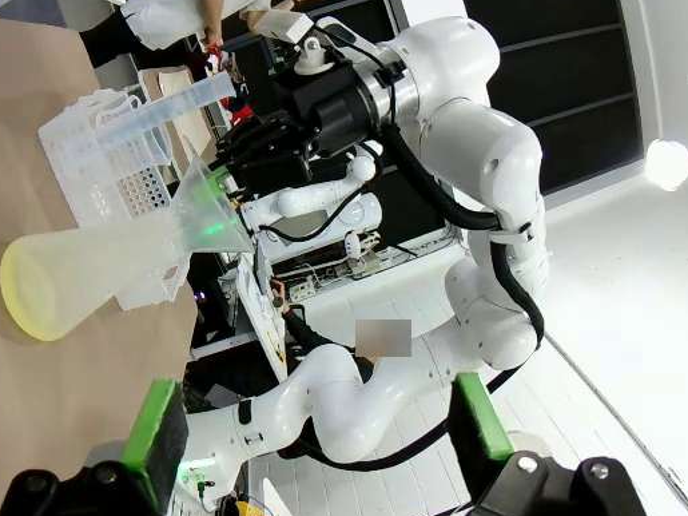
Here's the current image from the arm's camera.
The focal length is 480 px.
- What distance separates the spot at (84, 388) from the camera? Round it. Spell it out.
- forty-four centimetres
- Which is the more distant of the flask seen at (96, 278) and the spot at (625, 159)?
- the spot at (625, 159)
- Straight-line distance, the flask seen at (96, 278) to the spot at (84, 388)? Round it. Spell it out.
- fourteen centimetres
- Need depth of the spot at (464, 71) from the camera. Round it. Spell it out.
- forty-six centimetres
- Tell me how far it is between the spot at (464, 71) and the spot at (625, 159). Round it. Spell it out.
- five hundred ninety-five centimetres
